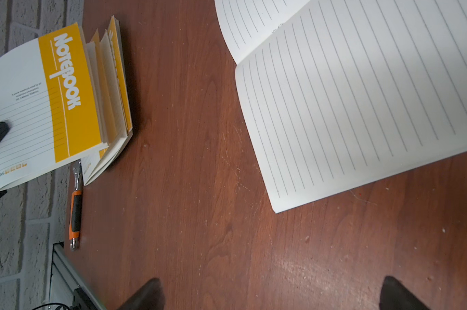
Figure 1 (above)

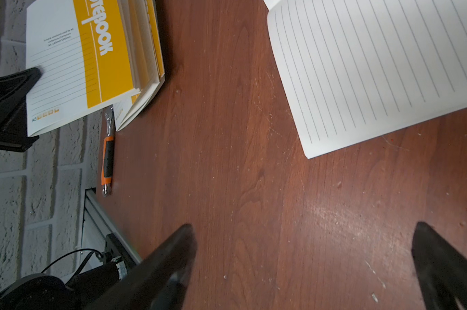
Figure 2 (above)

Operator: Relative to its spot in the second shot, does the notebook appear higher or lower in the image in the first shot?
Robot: lower
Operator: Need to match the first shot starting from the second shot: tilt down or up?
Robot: up
